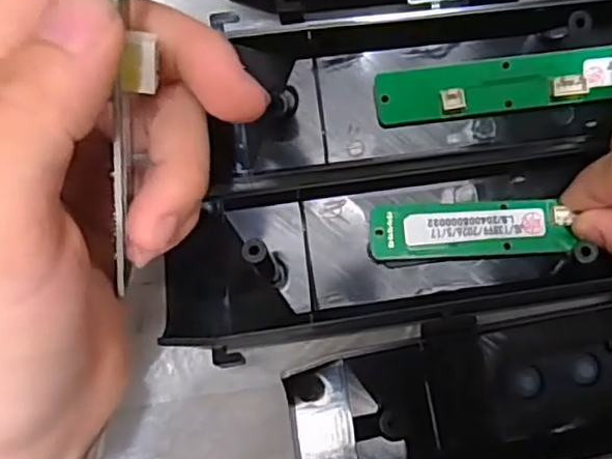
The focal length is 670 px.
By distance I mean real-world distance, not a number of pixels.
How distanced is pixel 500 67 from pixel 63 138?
0.509 feet

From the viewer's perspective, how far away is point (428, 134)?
0.799 ft

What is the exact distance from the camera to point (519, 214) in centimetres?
23.0

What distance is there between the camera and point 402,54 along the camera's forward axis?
0.247 m

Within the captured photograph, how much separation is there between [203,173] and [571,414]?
0.154 meters

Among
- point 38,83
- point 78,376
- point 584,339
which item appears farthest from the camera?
point 584,339

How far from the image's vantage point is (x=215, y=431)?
246 mm

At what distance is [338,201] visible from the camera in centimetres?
24.4

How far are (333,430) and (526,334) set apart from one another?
3.00 inches

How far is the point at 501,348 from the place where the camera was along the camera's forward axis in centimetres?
23.6

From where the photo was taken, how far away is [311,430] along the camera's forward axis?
0.776ft

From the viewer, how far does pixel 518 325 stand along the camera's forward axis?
236 millimetres

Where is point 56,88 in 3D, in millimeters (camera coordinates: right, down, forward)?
(-46, -27, 136)

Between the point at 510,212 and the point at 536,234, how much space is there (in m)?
0.012

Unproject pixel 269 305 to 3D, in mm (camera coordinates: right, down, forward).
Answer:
(-12, 26, 242)

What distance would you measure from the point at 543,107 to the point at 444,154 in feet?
0.132

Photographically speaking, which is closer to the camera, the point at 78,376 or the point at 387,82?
the point at 78,376

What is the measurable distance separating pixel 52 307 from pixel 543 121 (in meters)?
0.177

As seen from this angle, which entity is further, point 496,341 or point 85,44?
point 496,341

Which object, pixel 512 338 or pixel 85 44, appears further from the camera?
pixel 512 338

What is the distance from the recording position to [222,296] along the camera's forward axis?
9.37 inches

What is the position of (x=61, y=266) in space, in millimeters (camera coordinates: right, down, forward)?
(-48, 7, 145)

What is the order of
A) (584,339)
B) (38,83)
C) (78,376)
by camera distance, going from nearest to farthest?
(38,83) < (78,376) < (584,339)
